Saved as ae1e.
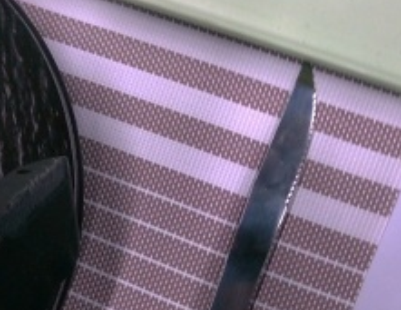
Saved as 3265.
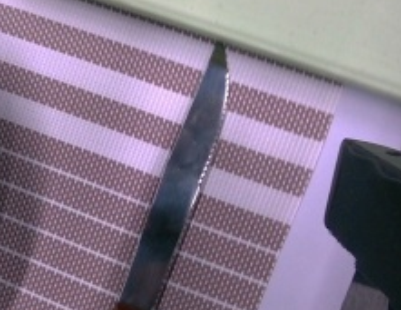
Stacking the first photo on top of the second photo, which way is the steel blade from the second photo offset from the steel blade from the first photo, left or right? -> Left
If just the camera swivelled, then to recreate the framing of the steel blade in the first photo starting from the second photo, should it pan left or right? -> Left
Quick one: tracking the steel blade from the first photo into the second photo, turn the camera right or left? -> Left
